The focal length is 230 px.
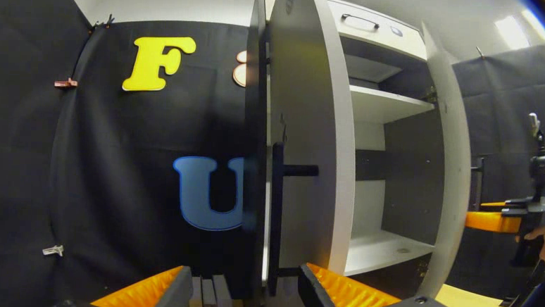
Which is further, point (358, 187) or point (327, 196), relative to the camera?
point (358, 187)

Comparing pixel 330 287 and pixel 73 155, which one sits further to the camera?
pixel 73 155

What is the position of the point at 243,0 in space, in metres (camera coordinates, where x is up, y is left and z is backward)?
(0.936, 0.122, -0.939)

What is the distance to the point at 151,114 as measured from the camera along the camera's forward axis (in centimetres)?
72.3

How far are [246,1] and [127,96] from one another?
836 millimetres

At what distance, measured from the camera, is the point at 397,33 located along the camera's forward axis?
1.709 ft

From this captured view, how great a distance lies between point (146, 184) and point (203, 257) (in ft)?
1.241

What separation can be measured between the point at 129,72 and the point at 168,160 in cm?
43.7

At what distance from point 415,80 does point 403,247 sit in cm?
57.7

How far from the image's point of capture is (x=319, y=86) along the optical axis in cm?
18.1

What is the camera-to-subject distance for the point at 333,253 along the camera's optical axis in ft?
0.472

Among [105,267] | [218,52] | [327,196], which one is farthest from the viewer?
[218,52]

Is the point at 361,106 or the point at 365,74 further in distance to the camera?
the point at 365,74

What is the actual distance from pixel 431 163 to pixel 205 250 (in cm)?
84.0

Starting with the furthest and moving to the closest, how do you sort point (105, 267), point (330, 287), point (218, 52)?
point (218, 52), point (105, 267), point (330, 287)

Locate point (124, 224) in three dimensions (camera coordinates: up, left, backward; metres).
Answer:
(-0.286, 0.520, -0.636)

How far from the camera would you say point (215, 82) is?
83.3 cm

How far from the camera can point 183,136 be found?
76.4 cm

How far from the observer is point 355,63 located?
2.106ft

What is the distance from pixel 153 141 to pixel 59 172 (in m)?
0.396

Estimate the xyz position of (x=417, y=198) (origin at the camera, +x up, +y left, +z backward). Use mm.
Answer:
(-152, -463, -595)

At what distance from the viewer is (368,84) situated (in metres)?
0.782

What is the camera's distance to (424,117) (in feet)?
1.900
